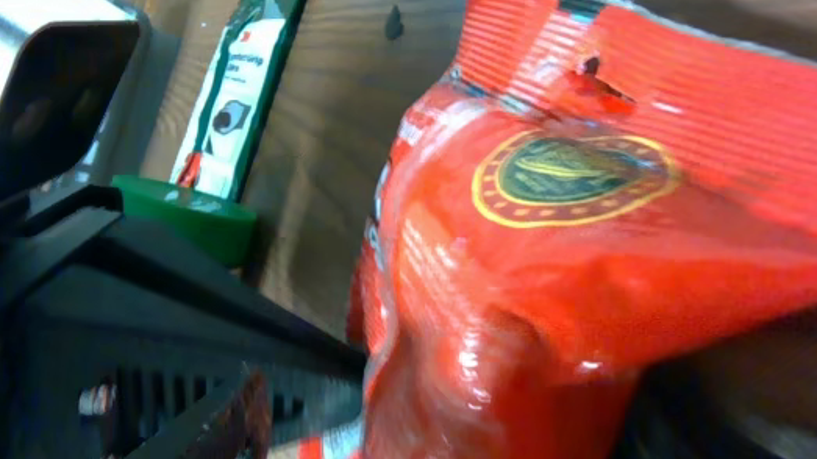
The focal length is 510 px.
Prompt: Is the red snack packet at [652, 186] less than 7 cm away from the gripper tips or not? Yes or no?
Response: Yes

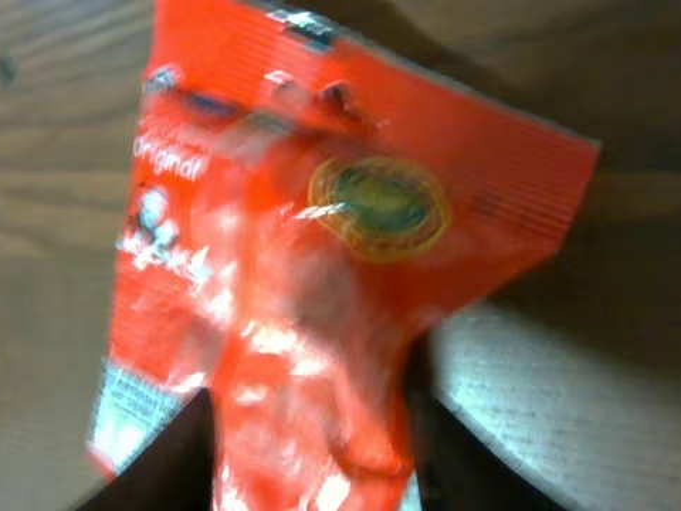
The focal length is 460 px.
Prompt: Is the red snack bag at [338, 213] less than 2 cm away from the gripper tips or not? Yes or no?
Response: No

